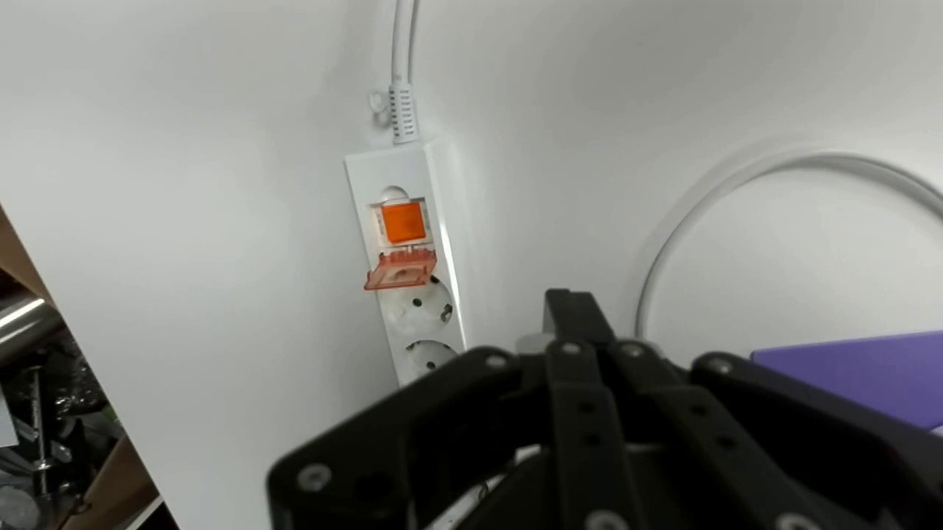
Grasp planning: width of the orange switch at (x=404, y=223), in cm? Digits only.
2.1

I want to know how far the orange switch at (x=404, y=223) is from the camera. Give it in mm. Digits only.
281

